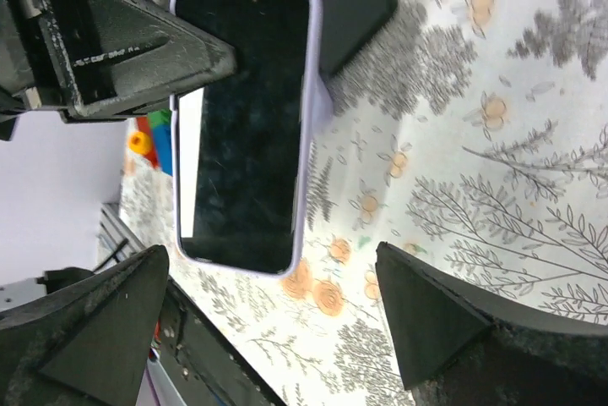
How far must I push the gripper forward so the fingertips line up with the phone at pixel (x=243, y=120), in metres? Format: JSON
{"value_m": 0.070}

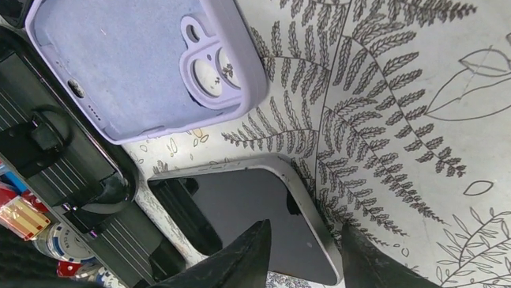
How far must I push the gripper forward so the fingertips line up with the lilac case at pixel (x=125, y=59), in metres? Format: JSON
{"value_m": 0.068}

